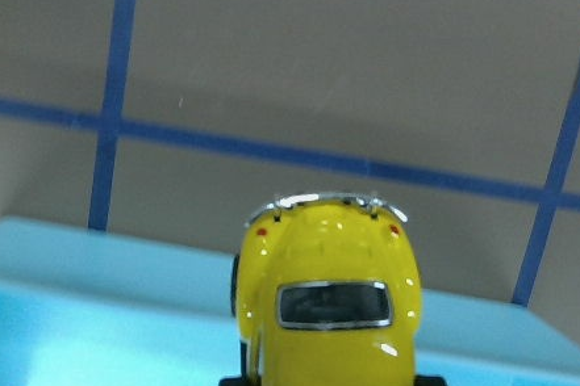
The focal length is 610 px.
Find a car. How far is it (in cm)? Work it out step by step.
Position in the image: (328, 298)
Edges: (242, 350), (413, 350)
Size in the image = 413 - 242 = 171 px
Actual size ≈ 4.3 cm
Depth = focal length × actual size / size in the image = 610 × 4.3 / 171 = 15.3 cm
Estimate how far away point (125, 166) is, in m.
0.321
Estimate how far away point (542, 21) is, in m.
0.314
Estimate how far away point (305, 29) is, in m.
0.310
